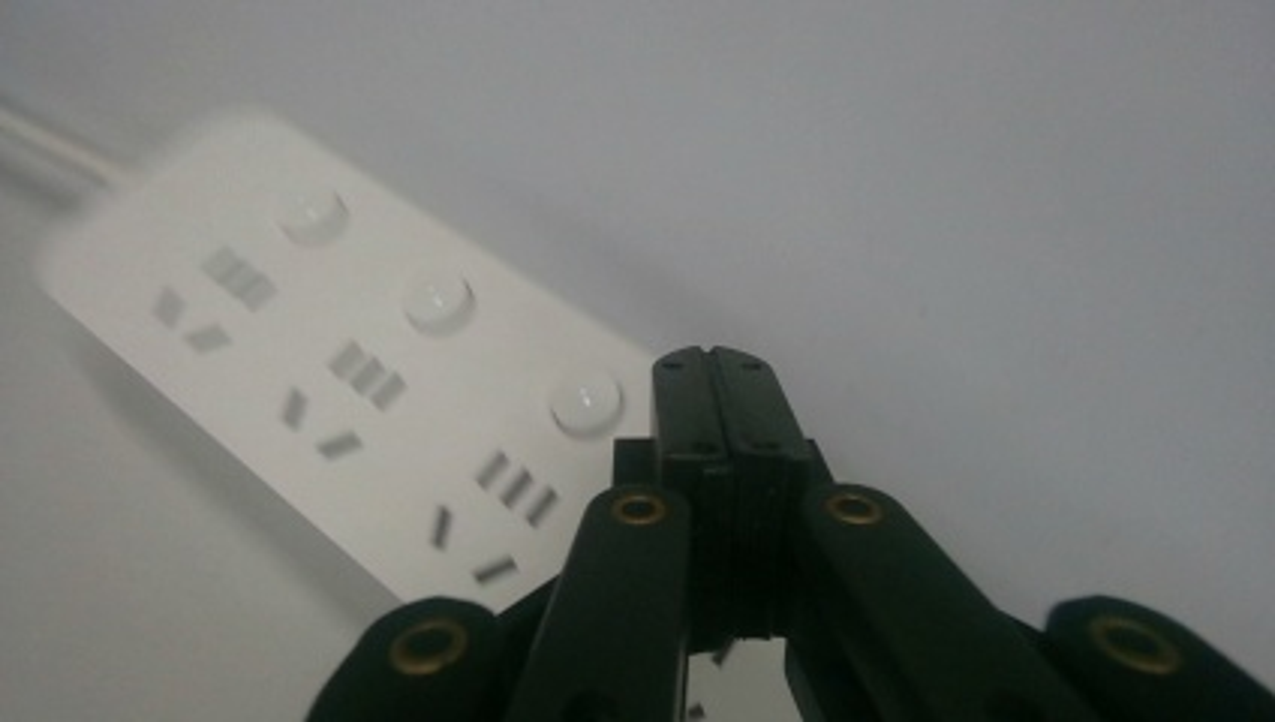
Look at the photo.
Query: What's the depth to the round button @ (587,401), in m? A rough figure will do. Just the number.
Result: 0.13
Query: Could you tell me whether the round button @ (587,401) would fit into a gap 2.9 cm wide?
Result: Yes.
